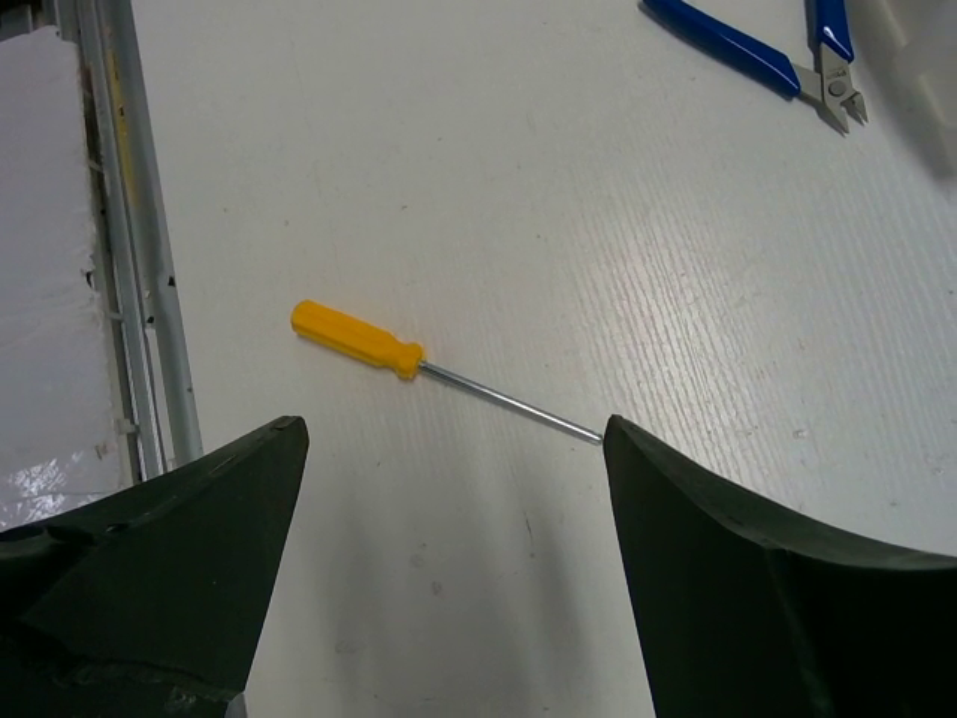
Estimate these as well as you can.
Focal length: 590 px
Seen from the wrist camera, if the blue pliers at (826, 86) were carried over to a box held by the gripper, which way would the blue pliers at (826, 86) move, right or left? left
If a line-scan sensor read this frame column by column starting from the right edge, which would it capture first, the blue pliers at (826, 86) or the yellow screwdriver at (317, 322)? the blue pliers
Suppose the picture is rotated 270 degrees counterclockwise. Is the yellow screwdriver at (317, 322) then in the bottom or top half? top
